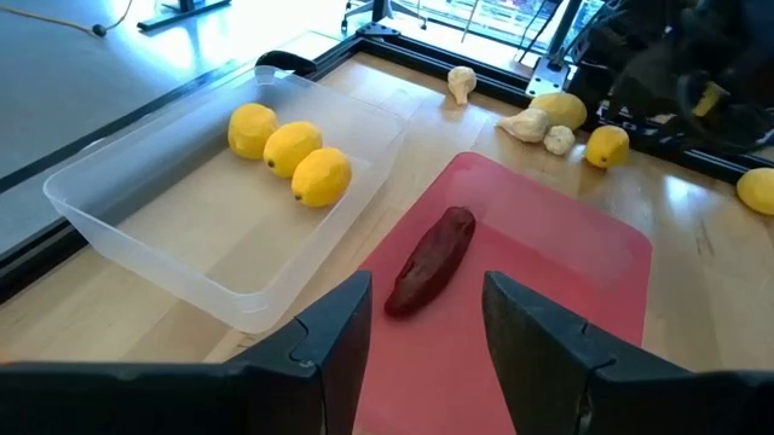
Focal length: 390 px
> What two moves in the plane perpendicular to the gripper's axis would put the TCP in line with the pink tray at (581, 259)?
right by 17.2 cm and down by 10.7 cm
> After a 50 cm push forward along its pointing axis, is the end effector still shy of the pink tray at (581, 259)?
no
